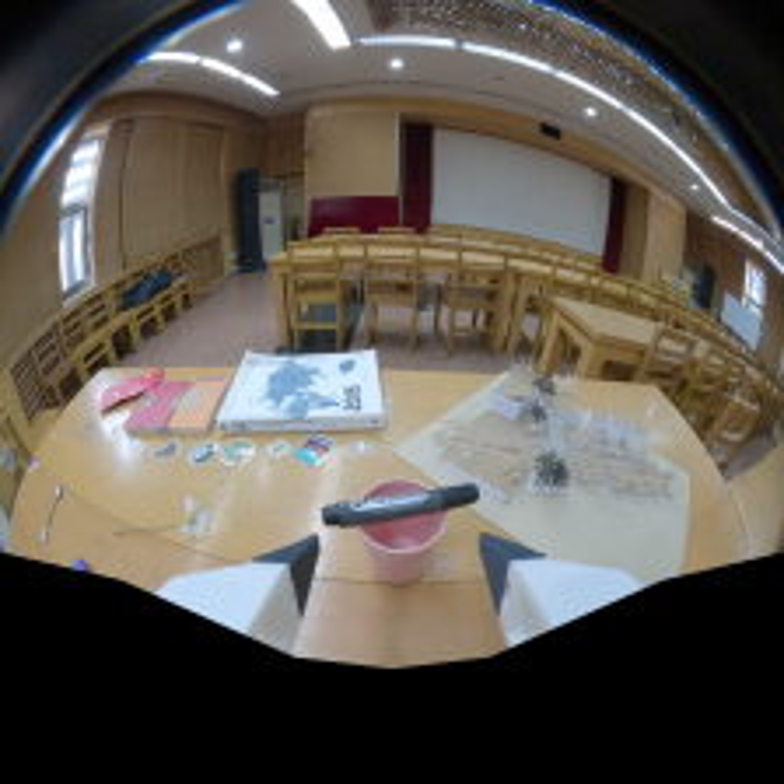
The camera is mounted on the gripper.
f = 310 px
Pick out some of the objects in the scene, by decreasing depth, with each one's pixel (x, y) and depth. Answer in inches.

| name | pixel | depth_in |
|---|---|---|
| white projector screen | [491, 183] | 186.8 |
| black speaker | [246, 183] | 160.1 |
| wooden chair | [477, 285] | 87.8 |
| wooden chair | [390, 278] | 86.6 |
| wooden chair | [316, 278] | 78.2 |
| white book | [267, 390] | 20.5 |
| red book | [152, 414] | 18.4 |
| small sticker | [316, 446] | 18.1 |
| small sticker | [278, 449] | 17.6 |
| small sticker | [243, 449] | 17.3 |
| small sticker | [201, 453] | 16.7 |
| small sticker | [166, 453] | 16.3 |
| white flower | [197, 519] | 12.8 |
| black marker pen | [407, 505] | 9.3 |
| pink cup | [372, 540] | 9.1 |

